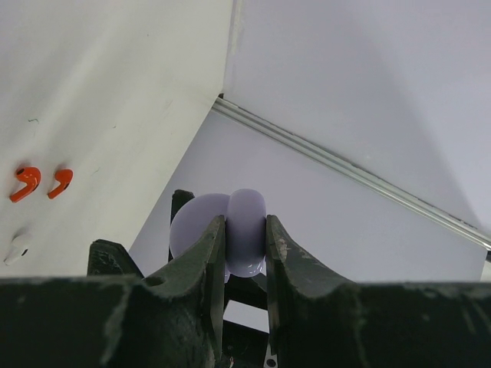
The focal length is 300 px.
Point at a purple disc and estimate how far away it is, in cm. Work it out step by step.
Pixel: (246, 211)
Endpoints: (245, 189), (245, 277)
Size in the image = 277 − 189 = 88 px
Real size ≈ 4.3 cm
Distance = focal length × real size ÷ size in the image = 300 × 4.3 ÷ 88 = 14.7 cm
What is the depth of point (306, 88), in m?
0.67
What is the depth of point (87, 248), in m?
0.44
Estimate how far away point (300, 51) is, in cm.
58.1
